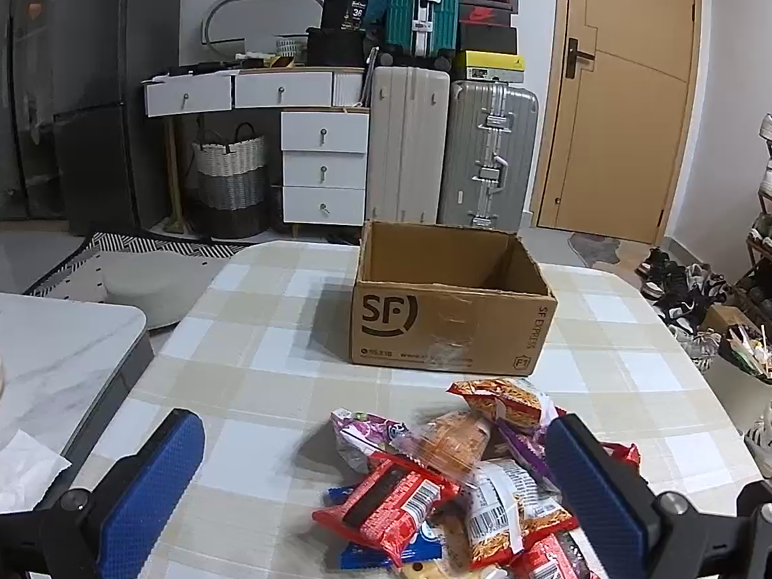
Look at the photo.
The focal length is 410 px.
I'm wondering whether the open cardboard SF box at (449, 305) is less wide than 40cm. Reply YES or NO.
YES
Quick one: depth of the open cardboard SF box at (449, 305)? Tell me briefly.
The depth of the open cardboard SF box at (449, 305) is 16.3in.
